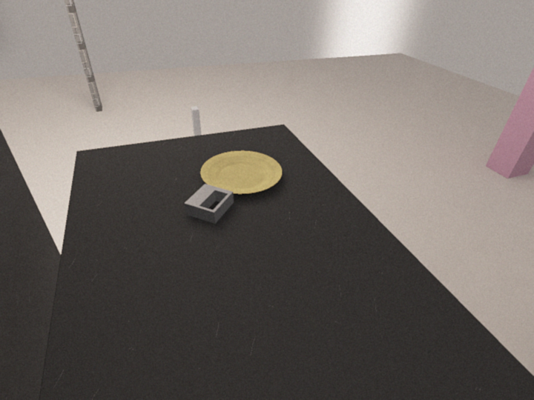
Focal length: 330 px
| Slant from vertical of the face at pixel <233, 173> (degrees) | 90 |
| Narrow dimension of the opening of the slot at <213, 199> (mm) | 39 |
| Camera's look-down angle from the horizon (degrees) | 37 |
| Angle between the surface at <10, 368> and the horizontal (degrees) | 90 |
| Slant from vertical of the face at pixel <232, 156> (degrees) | 68 |
